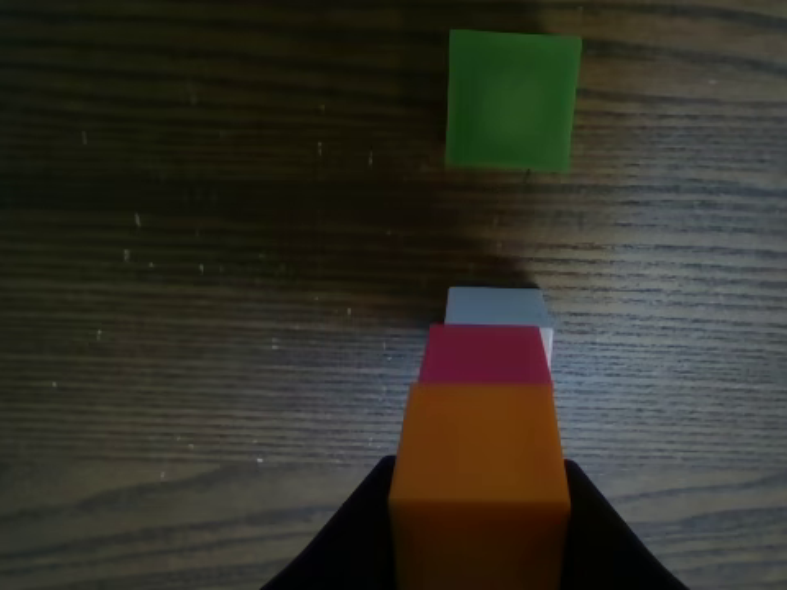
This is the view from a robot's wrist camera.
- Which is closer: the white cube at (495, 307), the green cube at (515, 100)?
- the green cube
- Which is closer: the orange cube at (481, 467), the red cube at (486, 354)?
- the orange cube
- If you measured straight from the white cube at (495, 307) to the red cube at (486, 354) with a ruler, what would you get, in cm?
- roughly 3.3 centimeters
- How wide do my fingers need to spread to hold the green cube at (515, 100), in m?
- roughly 0.025 meters
